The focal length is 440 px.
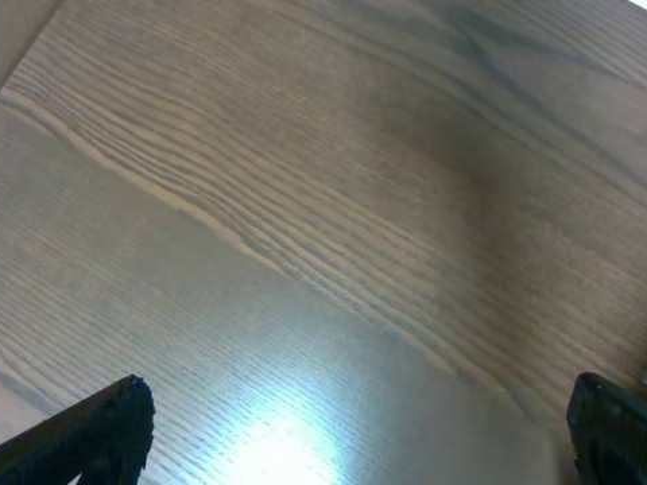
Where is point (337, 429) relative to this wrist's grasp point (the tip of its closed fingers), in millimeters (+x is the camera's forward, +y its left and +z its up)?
(247, -6, -113)

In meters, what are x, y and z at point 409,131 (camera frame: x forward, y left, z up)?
(0.363, -0.072, 0.093)

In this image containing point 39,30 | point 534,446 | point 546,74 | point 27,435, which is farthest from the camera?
point 39,30

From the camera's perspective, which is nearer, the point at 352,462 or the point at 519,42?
the point at 352,462

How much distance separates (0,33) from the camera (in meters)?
0.40

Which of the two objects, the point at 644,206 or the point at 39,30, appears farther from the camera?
the point at 39,30

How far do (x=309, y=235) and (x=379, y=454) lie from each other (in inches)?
7.16

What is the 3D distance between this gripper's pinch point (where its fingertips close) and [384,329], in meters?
0.26

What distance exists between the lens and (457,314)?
1.130 feet

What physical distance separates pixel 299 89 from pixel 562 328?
29.2cm

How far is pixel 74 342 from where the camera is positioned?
367 mm

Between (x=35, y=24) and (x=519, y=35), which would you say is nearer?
(x=519, y=35)

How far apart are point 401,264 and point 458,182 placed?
0.274 feet

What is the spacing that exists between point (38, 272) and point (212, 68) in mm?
225

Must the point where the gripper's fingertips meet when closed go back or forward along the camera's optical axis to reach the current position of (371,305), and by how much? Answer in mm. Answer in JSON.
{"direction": "forward", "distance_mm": 256}

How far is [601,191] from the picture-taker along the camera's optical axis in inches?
13.60

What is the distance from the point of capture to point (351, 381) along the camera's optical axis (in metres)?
0.35

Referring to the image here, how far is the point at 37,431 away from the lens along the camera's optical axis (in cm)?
7.2

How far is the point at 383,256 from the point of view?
354mm

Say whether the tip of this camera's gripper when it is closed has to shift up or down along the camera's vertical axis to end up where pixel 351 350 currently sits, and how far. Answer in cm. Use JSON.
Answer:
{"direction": "down", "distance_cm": 5.2}

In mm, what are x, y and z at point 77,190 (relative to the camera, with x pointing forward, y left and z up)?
(381, 207, 44)

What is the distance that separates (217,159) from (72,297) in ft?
0.54

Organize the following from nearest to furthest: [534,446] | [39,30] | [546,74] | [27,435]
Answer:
[27,435] < [534,446] < [546,74] < [39,30]

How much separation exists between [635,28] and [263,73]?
32.3 centimetres

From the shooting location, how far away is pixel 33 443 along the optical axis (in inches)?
2.71

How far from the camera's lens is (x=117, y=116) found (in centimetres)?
38.5

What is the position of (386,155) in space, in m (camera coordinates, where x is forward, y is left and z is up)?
(0.363, -0.053, 0.072)
